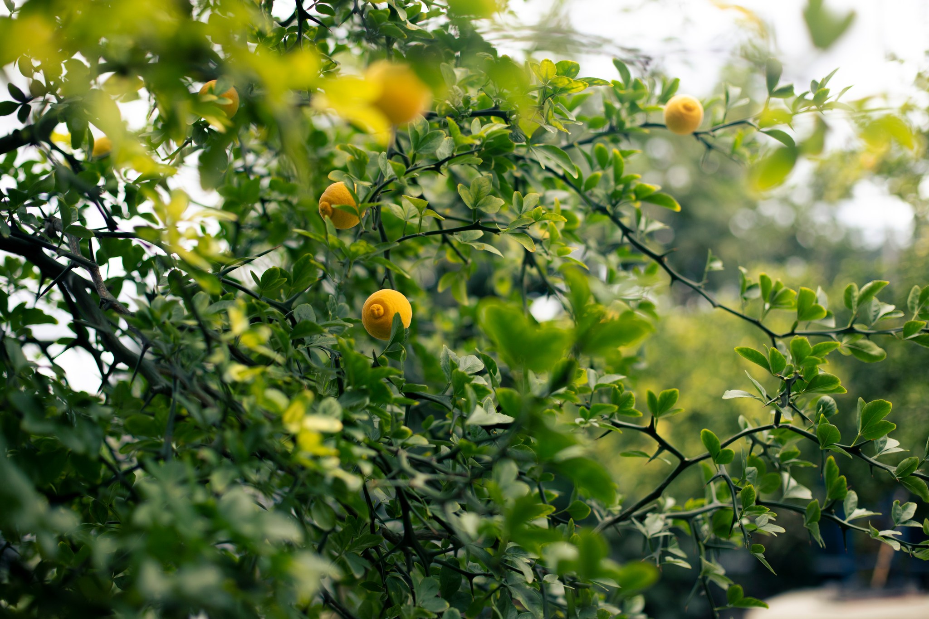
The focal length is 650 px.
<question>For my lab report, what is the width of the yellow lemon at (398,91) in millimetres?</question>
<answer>38mm</answer>
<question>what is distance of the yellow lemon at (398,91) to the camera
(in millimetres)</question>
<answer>358mm</answer>
